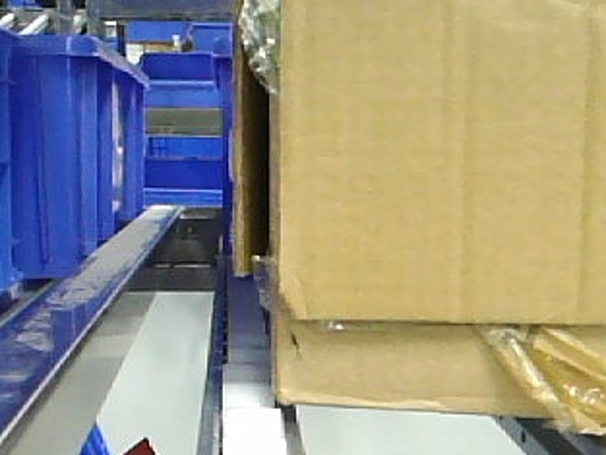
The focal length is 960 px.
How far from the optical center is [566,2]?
33.9 centimetres

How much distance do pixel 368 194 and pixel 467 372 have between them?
77 mm

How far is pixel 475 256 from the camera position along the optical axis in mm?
348

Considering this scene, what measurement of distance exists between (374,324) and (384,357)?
1.4cm

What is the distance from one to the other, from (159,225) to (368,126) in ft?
1.851

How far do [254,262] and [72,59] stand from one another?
351 millimetres

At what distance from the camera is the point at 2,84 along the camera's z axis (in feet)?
1.919

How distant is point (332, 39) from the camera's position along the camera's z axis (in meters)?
0.342

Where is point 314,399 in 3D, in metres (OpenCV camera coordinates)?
(0.004, 0.066, 0.364)

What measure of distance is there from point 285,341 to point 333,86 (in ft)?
0.318

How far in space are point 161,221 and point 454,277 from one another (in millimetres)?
618

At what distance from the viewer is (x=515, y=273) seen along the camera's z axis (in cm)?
34.7

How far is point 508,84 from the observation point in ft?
1.120

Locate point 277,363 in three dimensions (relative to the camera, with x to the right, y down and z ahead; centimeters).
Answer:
(-1.0, 5.2, 36.7)

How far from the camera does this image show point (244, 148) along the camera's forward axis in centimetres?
37.4

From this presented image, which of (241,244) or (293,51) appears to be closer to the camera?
(293,51)

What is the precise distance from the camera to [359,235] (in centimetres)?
34.9

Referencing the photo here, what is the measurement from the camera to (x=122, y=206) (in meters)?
0.900

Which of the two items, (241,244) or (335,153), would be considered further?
(241,244)

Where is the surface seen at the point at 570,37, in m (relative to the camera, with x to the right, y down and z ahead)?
(0.090, -0.064, 0.339)
